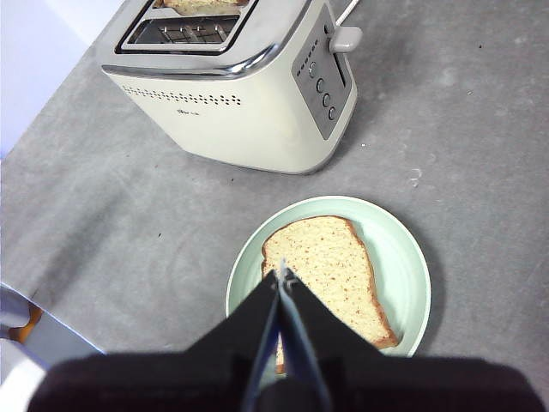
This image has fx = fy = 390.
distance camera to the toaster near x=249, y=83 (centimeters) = 34
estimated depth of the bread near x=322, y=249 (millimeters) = 392
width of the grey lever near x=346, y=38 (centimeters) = 3
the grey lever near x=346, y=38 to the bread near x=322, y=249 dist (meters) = 0.21
